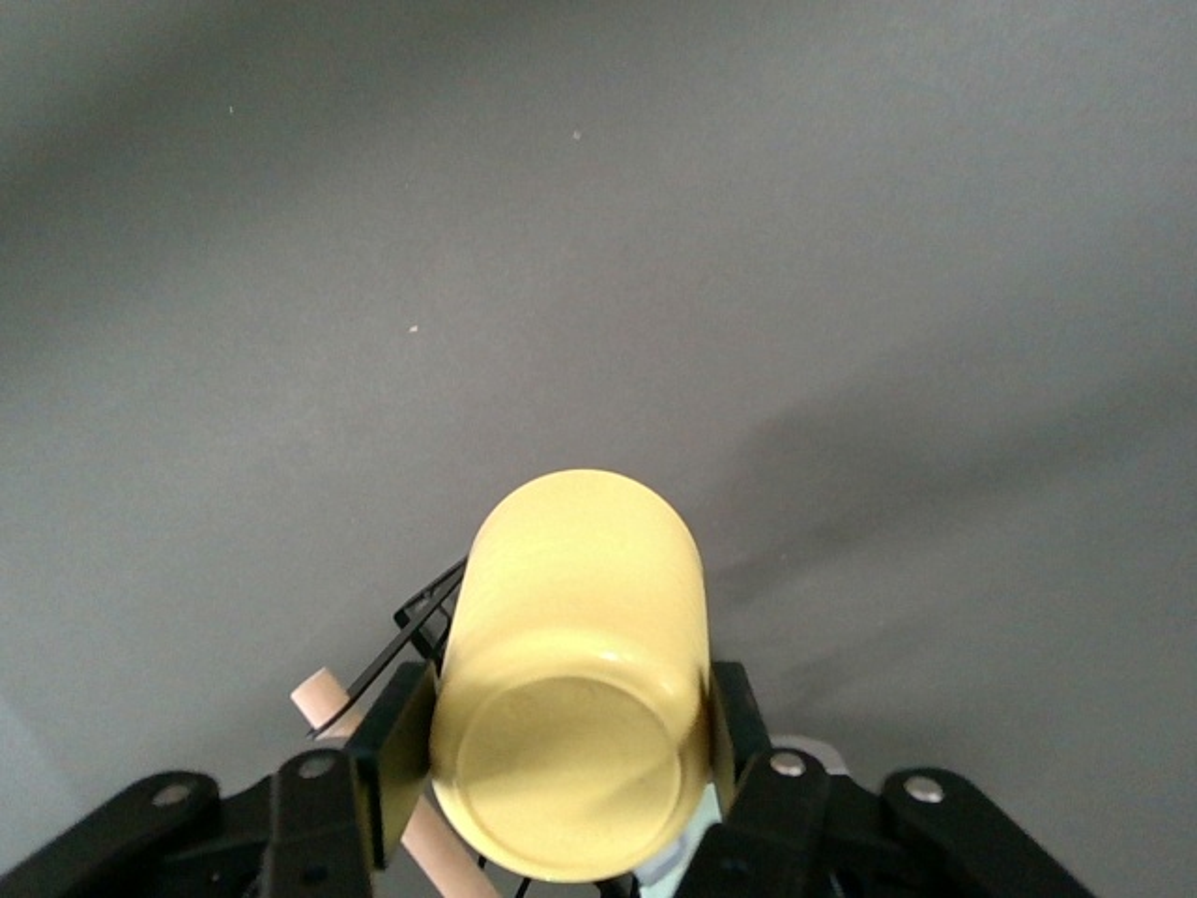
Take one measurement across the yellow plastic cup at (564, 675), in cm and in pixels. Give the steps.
Physical span ≈ 5.3 cm
Edge pixels: (444, 675), (707, 675)
Span in the image = 707 - 444 = 263 px
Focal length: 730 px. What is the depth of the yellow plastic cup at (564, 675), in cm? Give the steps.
Distance = focal length * physical span / span in the image = 730 * 5.3 / 263 = 14.7 cm
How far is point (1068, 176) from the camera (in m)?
0.34
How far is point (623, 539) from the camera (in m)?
0.17
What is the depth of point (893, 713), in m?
0.39
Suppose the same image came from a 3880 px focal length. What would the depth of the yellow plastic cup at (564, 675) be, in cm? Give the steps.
Distance = focal length * physical span / span in the image = 3880 * 5.3 / 263 = 78.2 cm
